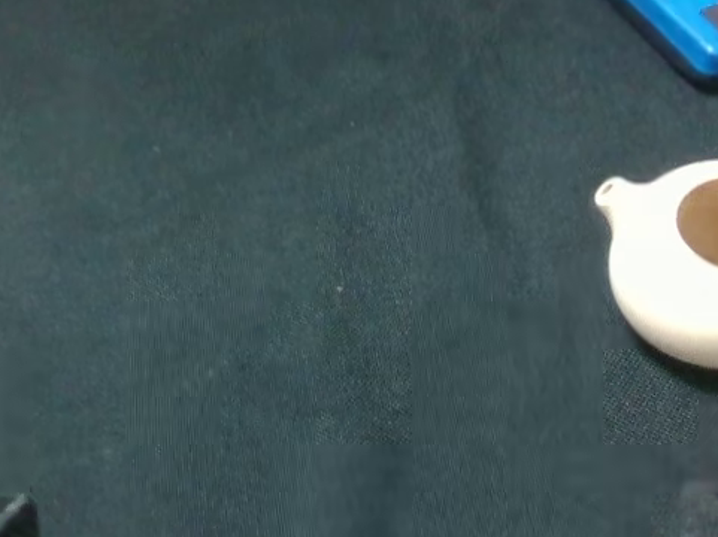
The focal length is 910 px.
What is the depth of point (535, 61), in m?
0.47
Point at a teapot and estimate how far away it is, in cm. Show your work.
Position in the image: (702, 236)
Edge pixels: (694, 163), (694, 363)
Size in pixels = 363 - 163 = 200 px
Actual size ≈ 7.9 cm
Depth = focal length · actual size / size in pixels = 910 · 7.9 / 200 = 35.9 cm
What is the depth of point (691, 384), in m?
0.37
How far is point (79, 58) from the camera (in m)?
0.50
